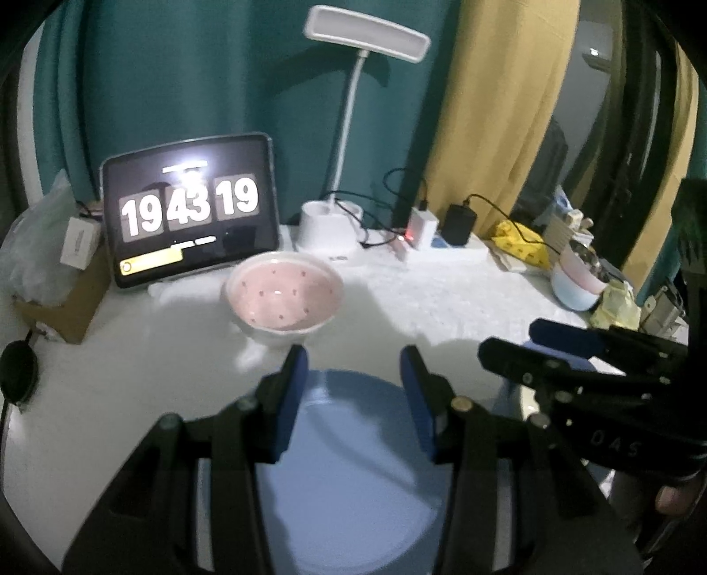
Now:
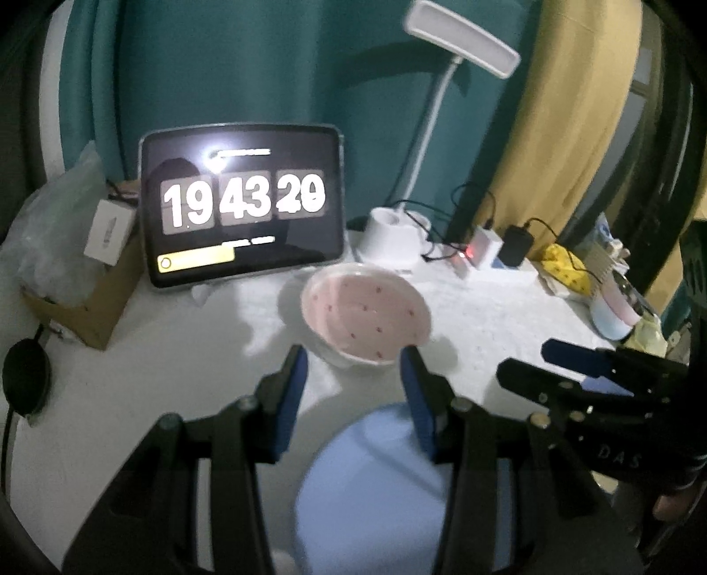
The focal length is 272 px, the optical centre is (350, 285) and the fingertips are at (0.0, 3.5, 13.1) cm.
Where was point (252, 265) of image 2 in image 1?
[198, 262]
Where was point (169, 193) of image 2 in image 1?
[126, 207]
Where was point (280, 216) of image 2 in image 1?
[219, 218]
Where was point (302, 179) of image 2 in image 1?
[236, 184]
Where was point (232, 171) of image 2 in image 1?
[175, 183]
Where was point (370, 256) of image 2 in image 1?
[304, 247]
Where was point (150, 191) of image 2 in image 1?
[111, 208]
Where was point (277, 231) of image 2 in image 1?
[217, 232]
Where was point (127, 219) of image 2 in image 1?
[92, 230]
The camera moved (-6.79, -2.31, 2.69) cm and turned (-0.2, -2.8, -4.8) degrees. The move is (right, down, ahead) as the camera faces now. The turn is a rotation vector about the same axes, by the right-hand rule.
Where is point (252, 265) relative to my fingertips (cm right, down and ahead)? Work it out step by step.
Same point in image 1: (198, 262)
Lens distortion: too large to triangulate
Estimated depth ≈ 29.6 cm
Right of the camera ≈ -11.3 cm
Down from the camera ≈ -2.3 cm
Offset = (right, down, depth) − fingertips = (-11.3, -2.3, 29.6) − (0.0, 3.5, 13.1) = (-11.3, -5.8, 16.5) cm
Between the fingers? no
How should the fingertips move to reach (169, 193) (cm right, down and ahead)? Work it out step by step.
Same point in image 1: (126, 207)
Lens distortion: too large to triangulate
Estimated depth ≈ 22.8 cm
Right of the camera ≈ -19.2 cm
Down from the camera ≈ -9.8 cm
Offset = (right, down, depth) − fingertips = (-19.2, -9.8, 22.8) − (0.0, 3.5, 13.1) = (-19.2, -13.3, 9.7) cm
Between the fingers? no
